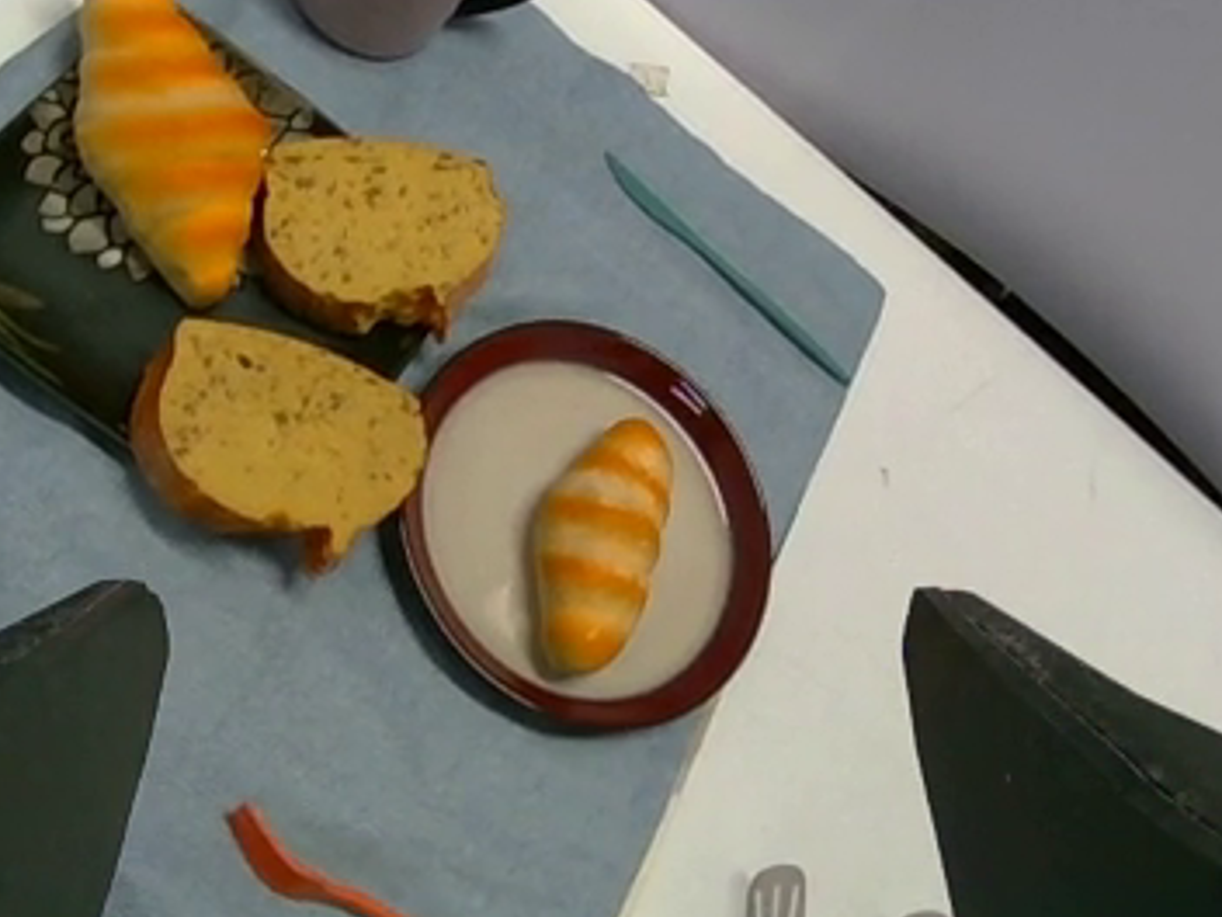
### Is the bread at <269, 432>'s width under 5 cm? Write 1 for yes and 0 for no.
0

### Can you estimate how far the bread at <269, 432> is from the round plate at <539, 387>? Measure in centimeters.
about 16.2 cm

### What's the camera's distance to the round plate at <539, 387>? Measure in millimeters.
about 675 mm

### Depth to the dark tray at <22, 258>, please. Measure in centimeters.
about 56.4 cm

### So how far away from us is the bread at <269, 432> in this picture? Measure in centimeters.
about 55.6 cm

